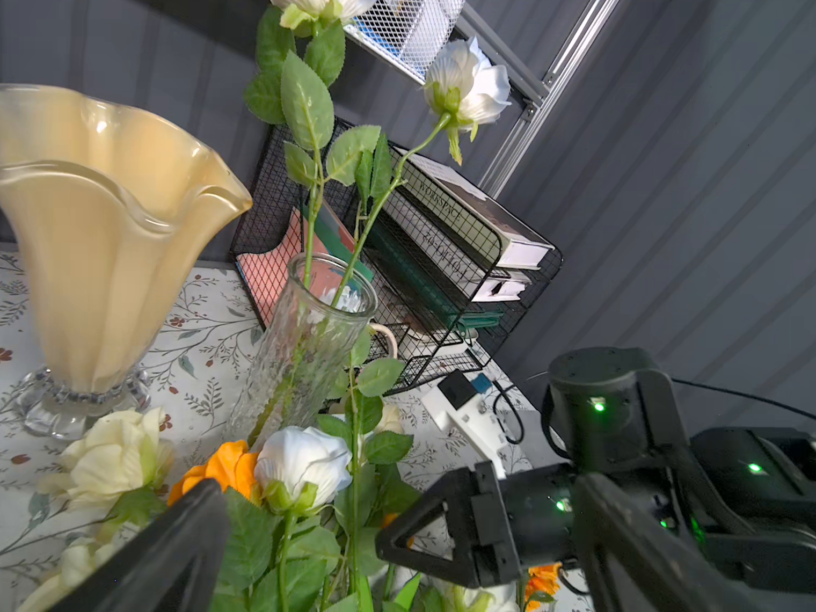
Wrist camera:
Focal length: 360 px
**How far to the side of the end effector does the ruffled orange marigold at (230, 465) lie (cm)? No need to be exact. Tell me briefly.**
Close to 13 cm to the left.

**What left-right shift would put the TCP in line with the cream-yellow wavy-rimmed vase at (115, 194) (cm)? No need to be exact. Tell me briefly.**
Close to 14 cm to the left.

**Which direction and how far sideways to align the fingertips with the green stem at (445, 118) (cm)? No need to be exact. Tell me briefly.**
4 cm to the right, more or less.

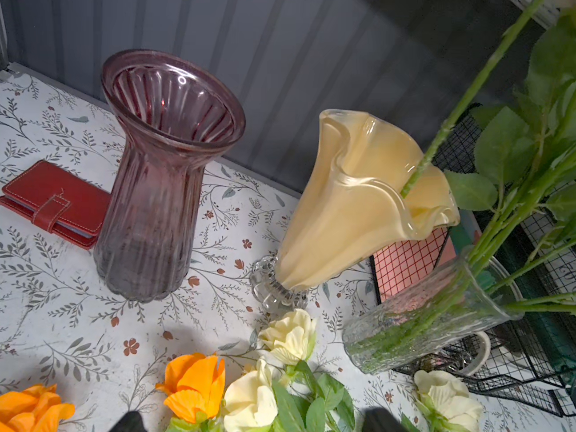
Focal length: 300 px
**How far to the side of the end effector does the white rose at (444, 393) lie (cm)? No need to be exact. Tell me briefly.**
Close to 25 cm to the right.

